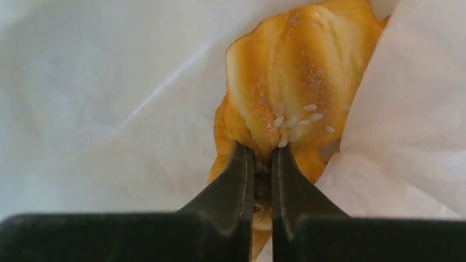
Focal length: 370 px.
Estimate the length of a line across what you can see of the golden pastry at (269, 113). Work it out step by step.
Actual size ≈ 4.5 cm
Endpoints: (225, 96), (335, 140)
Apparent size = √((335 - 225)² + (140 - 96)²) = 118 px
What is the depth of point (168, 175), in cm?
20.4
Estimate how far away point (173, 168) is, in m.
0.20
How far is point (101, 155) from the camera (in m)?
0.20
